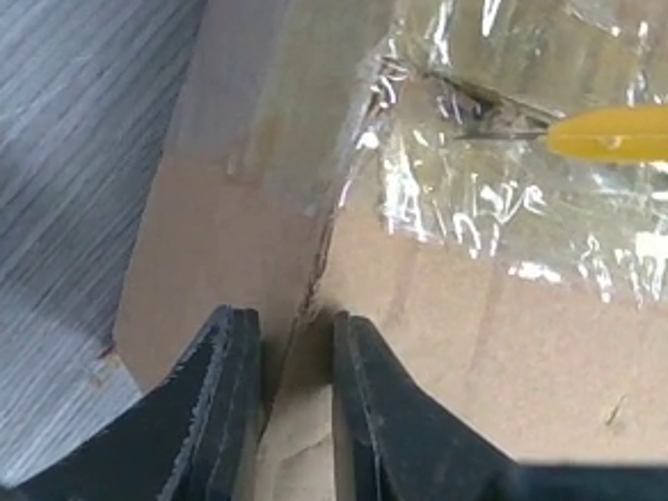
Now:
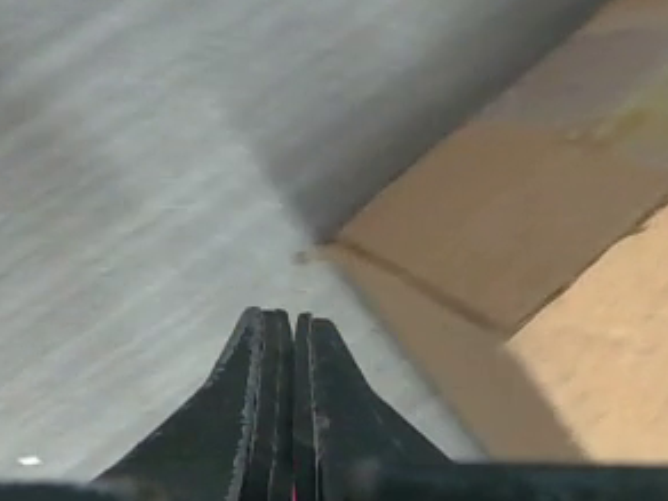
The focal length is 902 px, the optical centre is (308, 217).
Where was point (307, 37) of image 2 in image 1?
out of view
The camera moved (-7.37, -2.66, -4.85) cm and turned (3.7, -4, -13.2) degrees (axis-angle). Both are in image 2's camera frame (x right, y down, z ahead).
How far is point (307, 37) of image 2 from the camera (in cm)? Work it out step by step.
Same point in image 1: out of view, so can't triangulate
Depth by eye ≈ 25.8 cm
